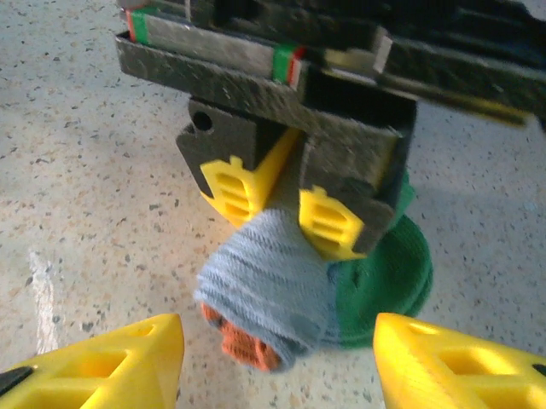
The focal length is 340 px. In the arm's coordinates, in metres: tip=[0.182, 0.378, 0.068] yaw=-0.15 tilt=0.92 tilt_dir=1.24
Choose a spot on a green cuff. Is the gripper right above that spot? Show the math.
Green cuff: at (384, 282)
Spot straight below the gripper: (265, 337)
Gap right in the picture ≈ 0.066 m
Gap up in the picture ≈ 0.027 m
Picture right, in the arm's axes = (cos(yaw), sin(yaw)) = (cos(-0.15), sin(-0.15)) = (0.989, -0.149)
Picture up, in the arm's axes = (-sin(yaw), cos(yaw)) = (0.149, 0.989)
Move = gap right * picture right + gap up * picture up = 0.066 * (0.989, -0.149) + 0.027 * (0.149, 0.989) = (0.069, 0.017) m
Goal = tip + move = (0.182, 0.378) + (0.069, 0.017) = (0.251, 0.395) m
Distance to move = sqrt(0.069^2 + 0.017^2) = 0.071 m
Lined up (within 0.02 m)? 0.071 >= 0.02, so no
